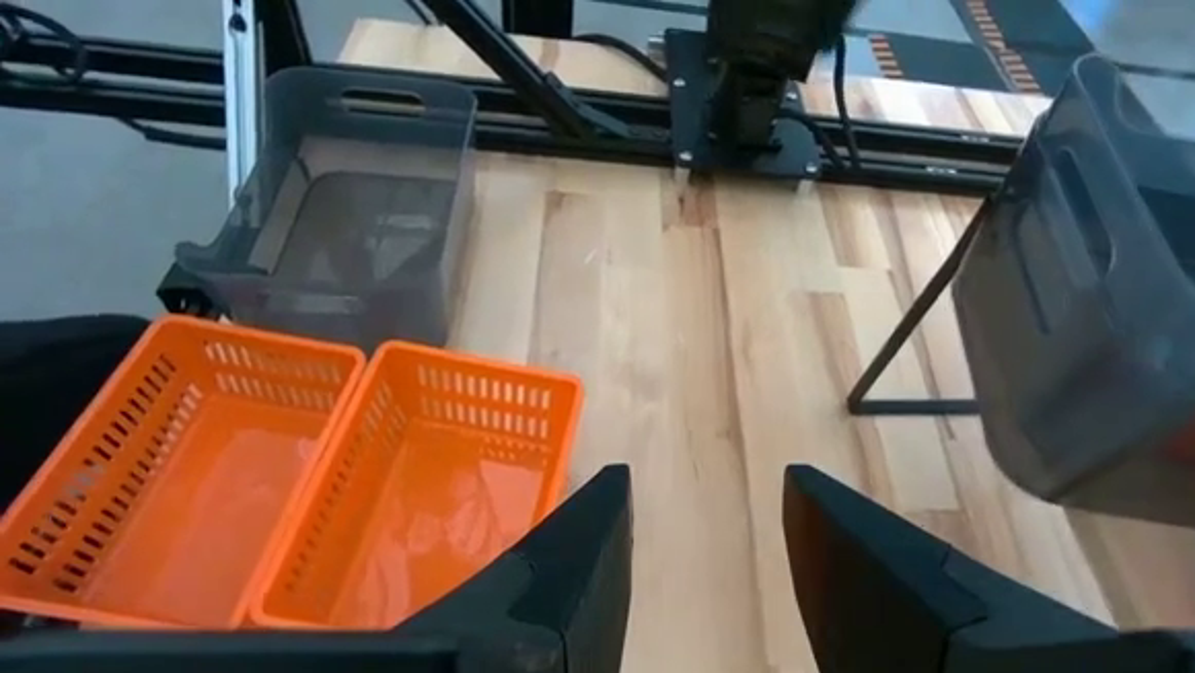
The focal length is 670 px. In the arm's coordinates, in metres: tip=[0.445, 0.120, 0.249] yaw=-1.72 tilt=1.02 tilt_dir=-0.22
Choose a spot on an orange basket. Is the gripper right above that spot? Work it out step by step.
Orange basket: pixel (138, 523)
Spot straight below the gripper: below the image
Offset right in the image: about -0.250 m
Offset up in the image: about 0.095 m
Image right, in the arm's axes = (cos(yaw), sin(yaw)) = (cos(-1.72), sin(-1.72)) = (-0.149, -0.989)
Image up, in the arm's axes = (-sin(yaw), cos(yaw)) = (0.989, -0.149)
Move = offset right * image right + offset up * image up = -0.250 * (-0.149, -0.989) + 0.095 * (0.989, -0.149) = (0.131, 0.233) m
Goal = tip + move = (0.445, 0.120) + (0.131, 0.233) = (0.576, 0.353) m
Distance to move = sqrt(0.131^2 + 0.233^2) = 0.267 m
Lined up (within 0.02 m)? 0.267 >= 0.02, so no
